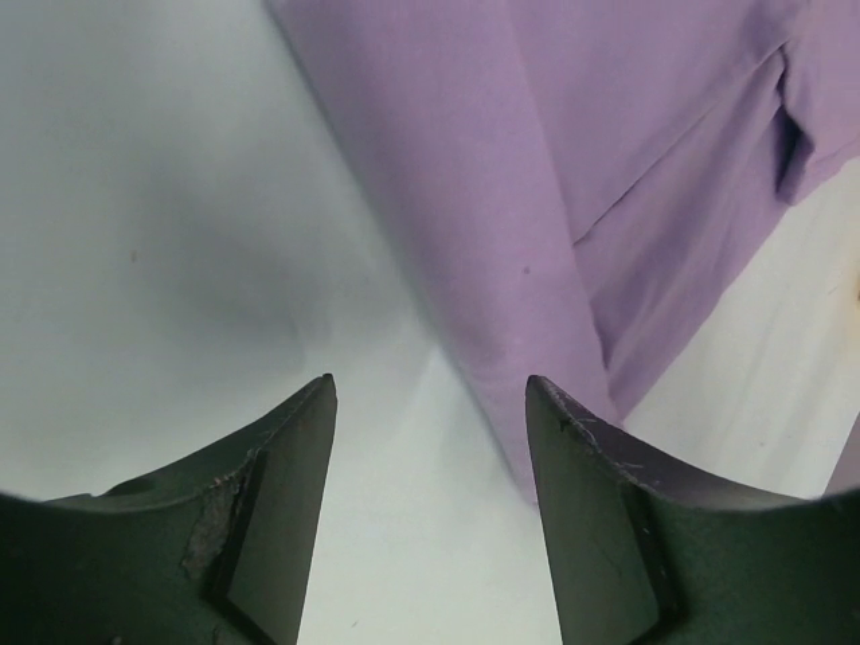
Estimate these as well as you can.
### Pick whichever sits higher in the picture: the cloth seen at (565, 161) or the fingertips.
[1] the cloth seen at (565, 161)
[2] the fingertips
[1] the cloth seen at (565, 161)

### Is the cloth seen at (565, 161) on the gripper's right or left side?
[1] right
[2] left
[1] right

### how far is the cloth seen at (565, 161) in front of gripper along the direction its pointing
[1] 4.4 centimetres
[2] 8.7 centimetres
[2] 8.7 centimetres

